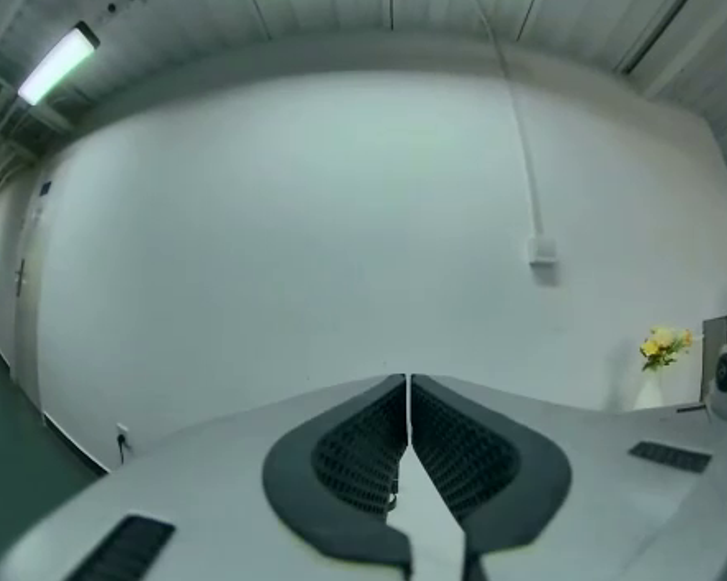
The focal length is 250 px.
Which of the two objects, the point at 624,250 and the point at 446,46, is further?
the point at 446,46

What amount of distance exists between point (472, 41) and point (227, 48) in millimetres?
1650

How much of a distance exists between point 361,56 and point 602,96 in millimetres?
1562

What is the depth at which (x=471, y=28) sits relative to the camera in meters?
0.839

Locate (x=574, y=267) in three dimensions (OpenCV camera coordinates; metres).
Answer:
(0.832, -0.067, 0.767)

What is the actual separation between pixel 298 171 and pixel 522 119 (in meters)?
1.086

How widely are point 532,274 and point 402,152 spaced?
0.714 metres

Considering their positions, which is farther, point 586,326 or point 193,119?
point 193,119

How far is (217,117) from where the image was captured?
3.438 ft

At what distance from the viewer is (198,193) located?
39.46 inches

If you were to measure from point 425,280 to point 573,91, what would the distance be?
1500mm

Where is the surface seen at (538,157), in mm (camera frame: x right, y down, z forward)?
(775, -587, 831)

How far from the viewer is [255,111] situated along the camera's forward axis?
102.3 cm

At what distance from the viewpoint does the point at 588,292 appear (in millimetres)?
750

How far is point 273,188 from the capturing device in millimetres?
954

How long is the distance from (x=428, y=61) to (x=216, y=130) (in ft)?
3.850

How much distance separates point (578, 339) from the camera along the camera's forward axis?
2.415 feet

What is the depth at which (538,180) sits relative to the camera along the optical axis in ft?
2.697

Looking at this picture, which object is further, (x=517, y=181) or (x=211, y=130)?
(x=211, y=130)

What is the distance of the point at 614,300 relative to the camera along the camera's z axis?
72.8cm

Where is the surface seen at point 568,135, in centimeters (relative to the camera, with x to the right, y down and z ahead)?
(101.0, -75.7, 82.4)
